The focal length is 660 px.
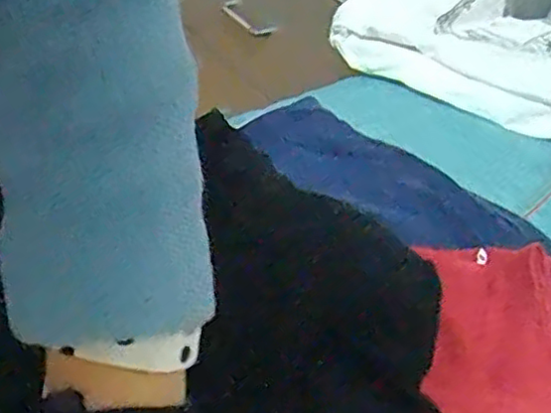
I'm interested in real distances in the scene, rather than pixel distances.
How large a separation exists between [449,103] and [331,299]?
0.412 meters

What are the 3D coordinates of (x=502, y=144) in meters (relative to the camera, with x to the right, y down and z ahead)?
(0.219, -0.060, 0.658)

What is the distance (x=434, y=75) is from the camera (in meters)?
0.688

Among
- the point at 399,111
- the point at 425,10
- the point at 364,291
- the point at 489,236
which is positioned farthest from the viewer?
the point at 425,10

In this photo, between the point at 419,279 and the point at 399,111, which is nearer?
the point at 419,279

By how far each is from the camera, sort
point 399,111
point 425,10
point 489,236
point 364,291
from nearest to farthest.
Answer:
point 364,291
point 489,236
point 399,111
point 425,10

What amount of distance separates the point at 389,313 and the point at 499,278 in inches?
3.51

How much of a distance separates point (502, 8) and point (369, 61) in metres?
0.245

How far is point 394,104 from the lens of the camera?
70.4 cm

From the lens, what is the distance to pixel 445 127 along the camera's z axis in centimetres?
68.4

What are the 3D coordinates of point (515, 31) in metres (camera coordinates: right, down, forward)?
(0.289, -0.211, 0.825)

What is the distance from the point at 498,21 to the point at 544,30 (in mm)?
53

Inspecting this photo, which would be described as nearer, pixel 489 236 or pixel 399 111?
pixel 489 236

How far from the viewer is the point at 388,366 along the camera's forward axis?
0.988ft

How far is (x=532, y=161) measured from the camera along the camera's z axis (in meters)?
0.641

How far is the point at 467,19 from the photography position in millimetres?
799

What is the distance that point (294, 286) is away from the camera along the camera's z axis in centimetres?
32.4

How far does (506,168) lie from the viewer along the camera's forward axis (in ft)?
2.122

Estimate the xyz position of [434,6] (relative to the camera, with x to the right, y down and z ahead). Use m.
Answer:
(0.185, -0.235, 0.796)

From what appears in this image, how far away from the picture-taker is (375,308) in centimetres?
32.4

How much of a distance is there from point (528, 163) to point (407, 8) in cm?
27.8

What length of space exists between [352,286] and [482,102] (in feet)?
1.270
